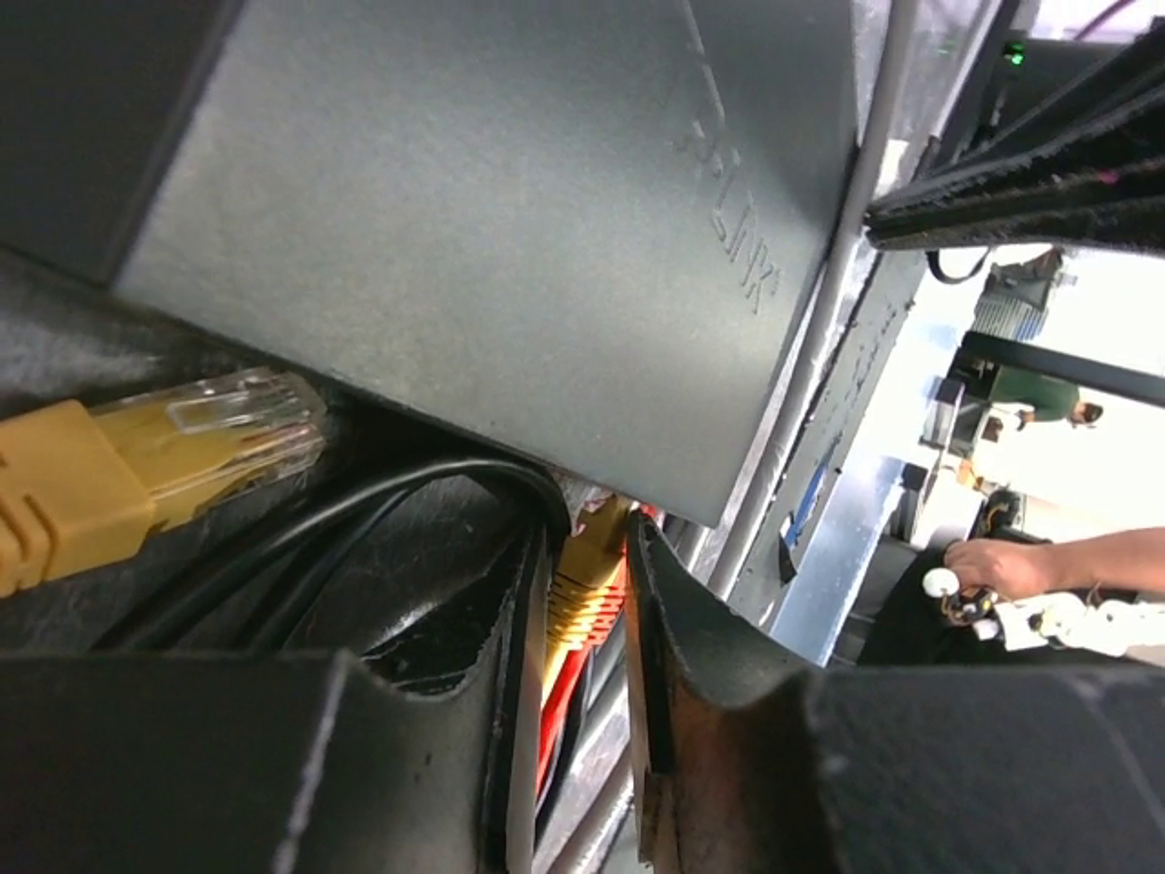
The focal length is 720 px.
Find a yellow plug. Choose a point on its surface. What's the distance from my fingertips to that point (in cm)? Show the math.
Where the fingertips would meet: pixel (584, 529), depth ≈ 14.9 cm
Yellow plug: pixel (95, 481), depth ≈ 6.3 cm
Ahead = object depth - fingertip depth = 6.3 - 14.9 = -8.6 cm
Right of the fingertips ≈ -4.3 cm
Down from the fingertips ≈ -1.5 cm
Total distance = √(ahead² + right² + down²) = √((-8.6)² + (-4.3)² + (-1.5)²) = 9.7 cm
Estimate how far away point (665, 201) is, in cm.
9.8
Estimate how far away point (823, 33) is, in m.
0.123
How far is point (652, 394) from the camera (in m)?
0.115
